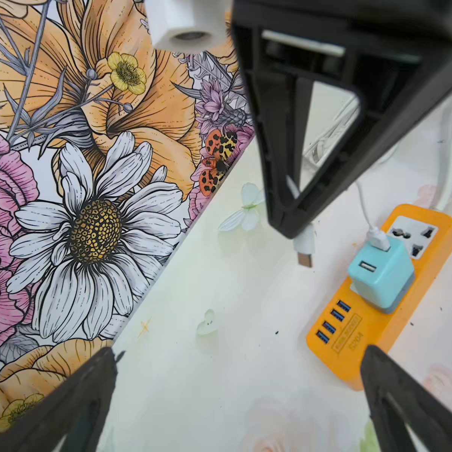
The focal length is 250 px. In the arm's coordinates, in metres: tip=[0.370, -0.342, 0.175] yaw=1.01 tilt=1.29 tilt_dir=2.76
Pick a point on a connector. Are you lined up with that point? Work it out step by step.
Connector: pixel (304, 250)
Spot straight below the gripper: (361, 423)
Gap right in the image ≈ 0.031 m, ignoring height (the point only appears left of the landing spot because of the viewpoint)
Gap up in the image ≈ 0.039 m
Image right, in the arm's axes = (cos(yaw), sin(yaw)) = (cos(1.01), sin(1.01)) = (0.532, 0.847)
Image up, in the arm's axes = (-sin(yaw), cos(yaw)) = (-0.847, 0.532)
Move = gap right * image right + gap up * image up = 0.031 * (0.532, 0.847) + 0.039 * (-0.847, 0.532) = (-0.017, 0.047) m
Goal = tip + move = (0.370, -0.342) + (-0.017, 0.047) = (0.353, -0.295) m
Length of the move = sqrt((-0.017)^2 + 0.047^2) = 0.050 m
Lined up (within 0.02 m)? 0.050 >= 0.02, so no
